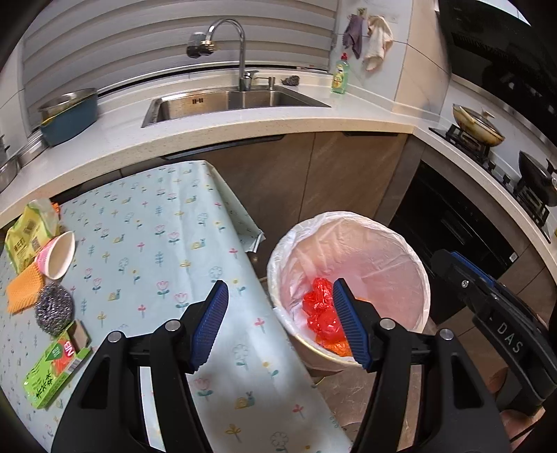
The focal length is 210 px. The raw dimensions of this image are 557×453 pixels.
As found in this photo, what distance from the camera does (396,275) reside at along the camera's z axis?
34.5 cm

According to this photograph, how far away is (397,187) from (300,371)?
0.958 meters

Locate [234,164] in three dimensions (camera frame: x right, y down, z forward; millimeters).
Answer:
(-110, -153, 510)

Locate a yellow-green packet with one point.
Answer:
(30,231)

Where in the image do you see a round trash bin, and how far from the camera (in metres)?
[383,267], 0.372 metres

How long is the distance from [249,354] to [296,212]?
24.09 inches

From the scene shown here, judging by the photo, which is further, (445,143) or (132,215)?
(445,143)

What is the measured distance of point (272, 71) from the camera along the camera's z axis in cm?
82.6

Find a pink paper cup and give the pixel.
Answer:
(56, 256)

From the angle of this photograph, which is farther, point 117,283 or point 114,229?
point 114,229

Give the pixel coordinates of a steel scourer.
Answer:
(54, 308)

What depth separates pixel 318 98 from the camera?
70.2cm

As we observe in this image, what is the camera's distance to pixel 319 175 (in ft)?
2.210

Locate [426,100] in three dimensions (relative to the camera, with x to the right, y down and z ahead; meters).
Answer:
(0.797, -0.681, 0.808)

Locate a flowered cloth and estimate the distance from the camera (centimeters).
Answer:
[166, 237], 27.1 centimeters

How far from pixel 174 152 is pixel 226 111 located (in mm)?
179

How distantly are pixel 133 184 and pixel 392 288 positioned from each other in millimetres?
547

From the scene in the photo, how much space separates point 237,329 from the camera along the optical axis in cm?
19.6

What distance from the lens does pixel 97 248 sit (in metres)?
0.241

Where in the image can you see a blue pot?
(70, 115)

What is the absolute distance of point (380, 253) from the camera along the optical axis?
36.9 cm

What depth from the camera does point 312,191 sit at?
71.7 cm

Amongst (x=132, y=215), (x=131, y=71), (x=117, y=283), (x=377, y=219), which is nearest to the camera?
(x=117, y=283)
